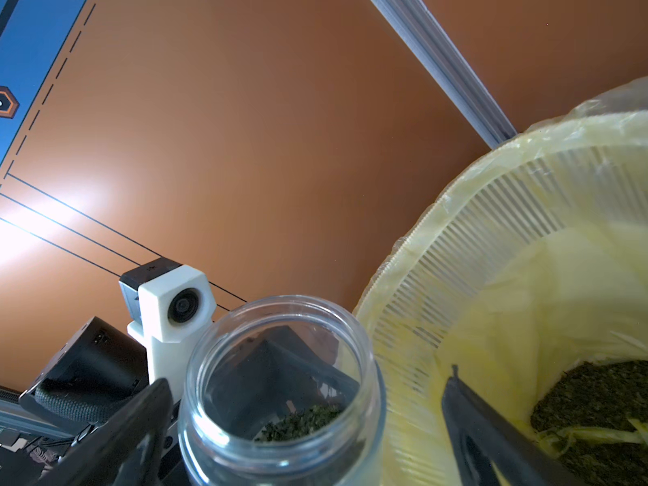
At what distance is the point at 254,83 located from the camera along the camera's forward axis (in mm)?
491

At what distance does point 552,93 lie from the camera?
51.4cm

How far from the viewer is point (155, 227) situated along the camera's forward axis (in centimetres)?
50.5

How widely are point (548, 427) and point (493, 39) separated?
559mm

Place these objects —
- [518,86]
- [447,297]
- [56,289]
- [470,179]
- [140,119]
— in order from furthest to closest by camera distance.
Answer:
[518,86]
[56,289]
[140,119]
[447,297]
[470,179]

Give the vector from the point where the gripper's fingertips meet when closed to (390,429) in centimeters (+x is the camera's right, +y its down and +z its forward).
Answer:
(5.7, 8.8, 12.5)

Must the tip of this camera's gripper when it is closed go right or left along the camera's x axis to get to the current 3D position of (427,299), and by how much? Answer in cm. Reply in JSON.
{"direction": "right", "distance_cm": 10.7}

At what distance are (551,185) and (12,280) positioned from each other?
2.574 ft

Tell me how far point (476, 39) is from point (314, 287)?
1.825 feet

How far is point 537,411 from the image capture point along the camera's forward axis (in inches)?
13.93

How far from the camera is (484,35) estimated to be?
19.57 inches

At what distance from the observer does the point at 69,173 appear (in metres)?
0.44

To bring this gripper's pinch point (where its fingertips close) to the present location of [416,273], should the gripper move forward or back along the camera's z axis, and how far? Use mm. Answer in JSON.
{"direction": "forward", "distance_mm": 169}

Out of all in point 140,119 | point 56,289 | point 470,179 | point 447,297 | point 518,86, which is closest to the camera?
point 470,179

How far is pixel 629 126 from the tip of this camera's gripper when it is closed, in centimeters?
22.1

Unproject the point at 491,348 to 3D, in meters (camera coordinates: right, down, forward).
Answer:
(0.178, 0.105, 0.308)

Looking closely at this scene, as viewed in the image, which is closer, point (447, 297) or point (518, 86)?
point (447, 297)

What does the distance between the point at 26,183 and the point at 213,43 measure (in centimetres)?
38.8

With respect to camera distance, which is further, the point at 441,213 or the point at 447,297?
the point at 447,297

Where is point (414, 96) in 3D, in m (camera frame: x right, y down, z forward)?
(0.191, -0.292, 0.591)

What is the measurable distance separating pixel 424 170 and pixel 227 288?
514mm

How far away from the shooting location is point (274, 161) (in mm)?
539

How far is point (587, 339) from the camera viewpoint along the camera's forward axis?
12.83 inches

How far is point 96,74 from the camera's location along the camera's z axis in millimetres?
415

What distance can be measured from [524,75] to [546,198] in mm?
425

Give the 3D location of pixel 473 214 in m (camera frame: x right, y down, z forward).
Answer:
(0.133, -0.024, 0.254)
